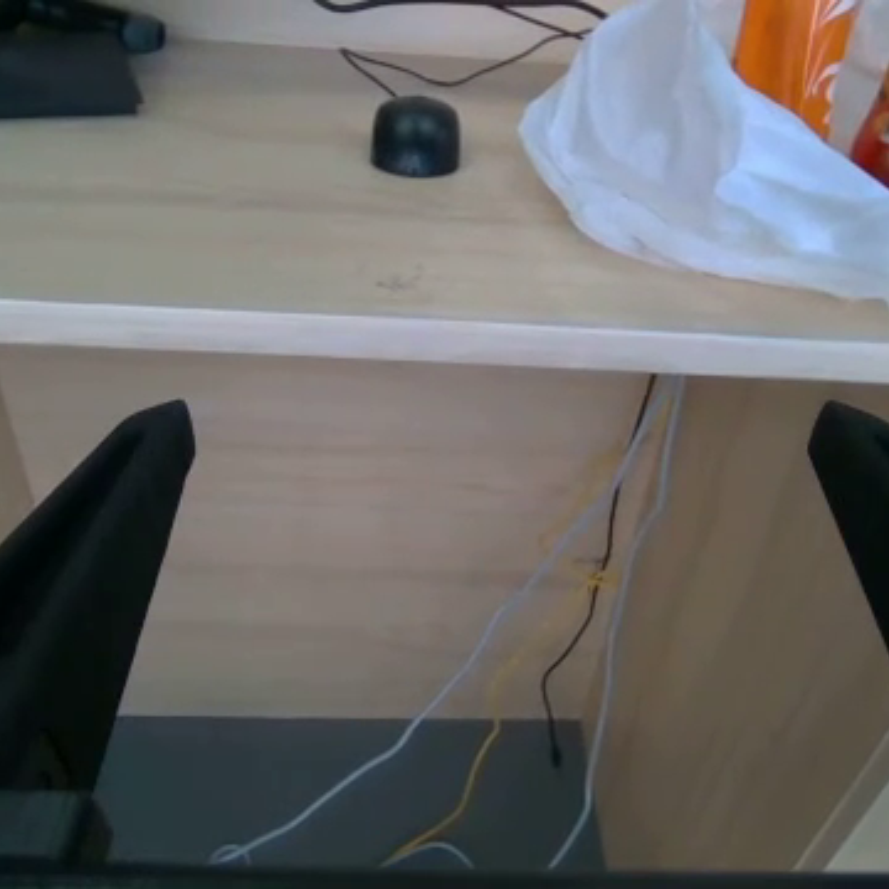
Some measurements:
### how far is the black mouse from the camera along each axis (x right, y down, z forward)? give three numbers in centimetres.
(-1.8, -19.2, 44.5)

